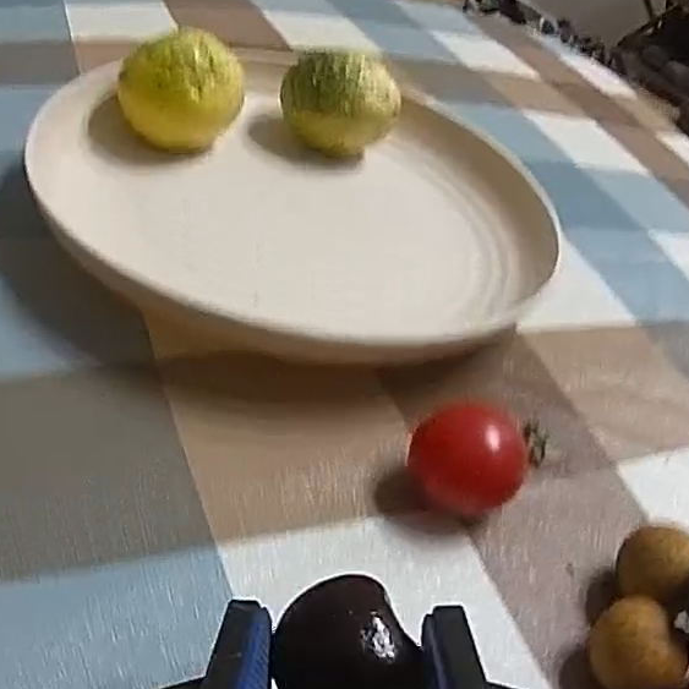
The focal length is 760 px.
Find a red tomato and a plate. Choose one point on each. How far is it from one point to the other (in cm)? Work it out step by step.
Red tomato: pixel (470, 450), depth ≈ 18.7 cm
Plate: pixel (422, 246), depth ≈ 28.3 cm
Offset in the image plane ≈ 7.6 cm
Depth offset = 28.3 - 18.7 = 9.6 cm
Total distance = √(offset in the image plane² + depth offset²) = √(7.6² + 9.6²) = 12.2 cm
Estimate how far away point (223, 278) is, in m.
0.239
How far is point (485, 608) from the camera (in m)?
0.185
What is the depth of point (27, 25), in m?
0.360
